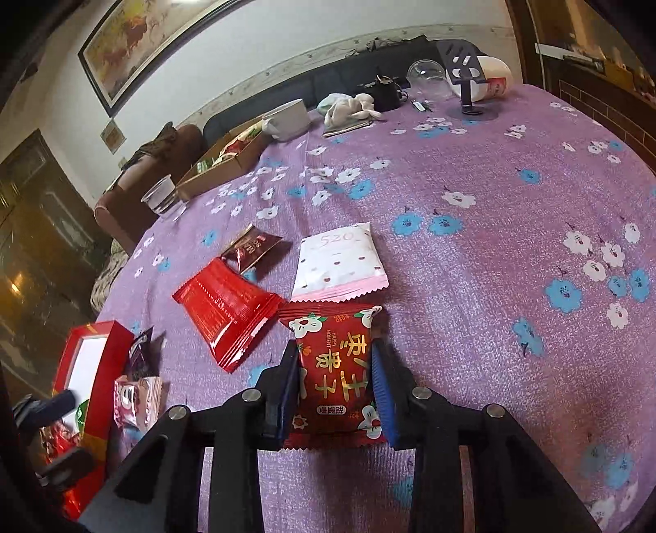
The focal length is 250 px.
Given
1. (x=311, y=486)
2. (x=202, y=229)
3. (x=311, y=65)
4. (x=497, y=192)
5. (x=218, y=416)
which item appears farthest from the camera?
(x=311, y=65)

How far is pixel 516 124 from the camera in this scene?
0.214m

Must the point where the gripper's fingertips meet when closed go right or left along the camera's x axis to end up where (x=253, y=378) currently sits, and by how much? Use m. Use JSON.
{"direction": "left", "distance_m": 0.050}

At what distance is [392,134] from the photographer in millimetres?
285

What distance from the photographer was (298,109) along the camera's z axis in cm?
37.4

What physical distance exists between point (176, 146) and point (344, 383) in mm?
1690

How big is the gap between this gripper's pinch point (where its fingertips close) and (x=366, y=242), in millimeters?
68

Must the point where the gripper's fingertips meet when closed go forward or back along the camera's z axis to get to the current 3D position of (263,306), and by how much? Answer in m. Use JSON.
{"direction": "forward", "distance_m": 0.036}

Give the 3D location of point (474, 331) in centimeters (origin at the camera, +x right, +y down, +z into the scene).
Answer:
(7.1, 2.4, 11.2)

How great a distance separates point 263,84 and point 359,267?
67.12 inches

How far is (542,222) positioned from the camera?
5.15 inches

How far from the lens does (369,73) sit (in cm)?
95.2

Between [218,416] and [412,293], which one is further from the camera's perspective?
[412,293]

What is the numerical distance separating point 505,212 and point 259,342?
7.68 inches

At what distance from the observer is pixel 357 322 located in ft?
0.390

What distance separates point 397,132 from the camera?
0.283 m

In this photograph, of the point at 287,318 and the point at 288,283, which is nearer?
the point at 287,318

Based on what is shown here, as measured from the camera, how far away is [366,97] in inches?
13.28

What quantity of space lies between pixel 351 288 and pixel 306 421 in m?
0.070

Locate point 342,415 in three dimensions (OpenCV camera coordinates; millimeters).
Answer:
(4, 56, 97)

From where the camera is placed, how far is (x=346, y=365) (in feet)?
0.347

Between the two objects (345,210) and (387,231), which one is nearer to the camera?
(387,231)

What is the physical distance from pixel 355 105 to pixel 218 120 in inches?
55.09

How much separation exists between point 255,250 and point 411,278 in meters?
0.124

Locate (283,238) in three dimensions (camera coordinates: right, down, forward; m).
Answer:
(-0.044, -0.038, 0.212)

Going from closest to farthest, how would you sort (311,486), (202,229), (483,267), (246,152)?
(311,486) → (483,267) → (202,229) → (246,152)

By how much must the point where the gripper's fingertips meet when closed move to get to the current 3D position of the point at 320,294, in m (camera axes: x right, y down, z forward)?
(-0.008, -0.030, 0.006)
